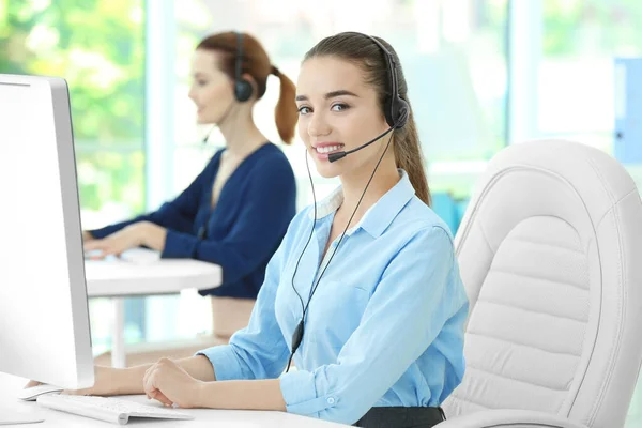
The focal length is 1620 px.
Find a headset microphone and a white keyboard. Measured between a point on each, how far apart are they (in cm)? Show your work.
Headset microphone: pixel (357, 149), depth: about 269.9 cm
White keyboard: pixel (107, 408), depth: about 235.8 cm
Offset across the image: about 54.0 cm
Depth offset = 269.9 - 235.8 = 34.1 cm
Straight-line distance = sqrt(offset across the image^2 + depth offset^2) = sqrt(54.0^2 + 34.1^2) = 63.9 cm
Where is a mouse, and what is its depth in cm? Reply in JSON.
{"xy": [37, 392], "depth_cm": 249.0}
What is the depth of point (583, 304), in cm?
278.7
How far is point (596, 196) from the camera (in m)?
2.757
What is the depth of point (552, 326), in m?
2.834
